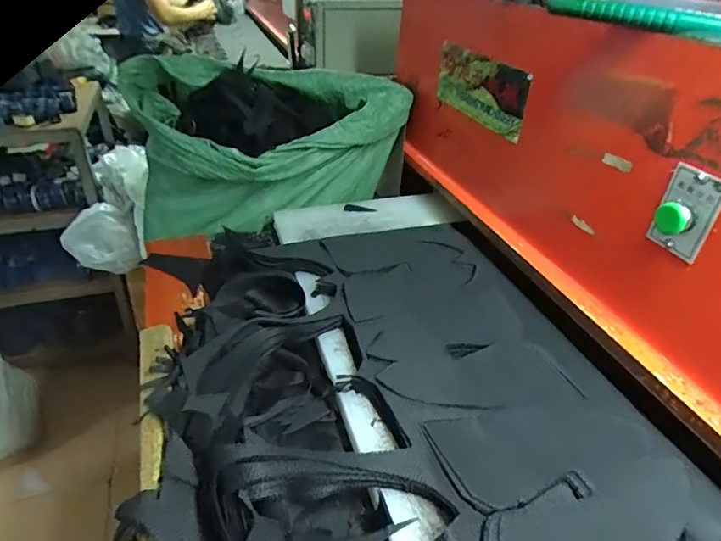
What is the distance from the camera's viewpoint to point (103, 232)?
1.379m

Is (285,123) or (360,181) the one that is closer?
(285,123)

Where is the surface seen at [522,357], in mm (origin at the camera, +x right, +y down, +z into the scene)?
(217, 117, 644)

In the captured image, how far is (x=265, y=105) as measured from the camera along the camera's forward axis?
3.044ft

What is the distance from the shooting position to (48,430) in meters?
1.713

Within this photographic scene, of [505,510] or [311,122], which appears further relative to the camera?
[311,122]

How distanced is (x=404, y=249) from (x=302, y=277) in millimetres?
190

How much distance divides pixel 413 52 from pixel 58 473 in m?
1.602

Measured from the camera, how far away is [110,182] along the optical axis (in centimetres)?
147.1

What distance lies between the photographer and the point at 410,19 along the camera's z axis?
1.008 m

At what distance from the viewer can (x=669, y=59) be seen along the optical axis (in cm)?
49.6

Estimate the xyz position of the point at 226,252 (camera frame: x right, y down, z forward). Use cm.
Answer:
(-24.7, -3.4, 88.5)

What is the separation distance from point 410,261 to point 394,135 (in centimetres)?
34.9

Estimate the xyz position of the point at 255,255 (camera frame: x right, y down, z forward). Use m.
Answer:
(-0.183, -0.026, 0.837)

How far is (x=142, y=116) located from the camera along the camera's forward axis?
0.841 meters

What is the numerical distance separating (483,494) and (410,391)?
14.7cm

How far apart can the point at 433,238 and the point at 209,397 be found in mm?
514

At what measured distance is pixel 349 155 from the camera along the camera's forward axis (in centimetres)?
102.5

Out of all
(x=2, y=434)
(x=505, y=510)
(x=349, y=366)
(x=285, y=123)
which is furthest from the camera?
(x=2, y=434)

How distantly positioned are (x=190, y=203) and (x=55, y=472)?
1.088 meters

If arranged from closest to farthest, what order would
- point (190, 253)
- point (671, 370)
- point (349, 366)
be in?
point (671, 370) < point (349, 366) < point (190, 253)

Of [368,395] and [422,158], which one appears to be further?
[422,158]

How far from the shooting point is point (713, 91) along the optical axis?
0.460 m
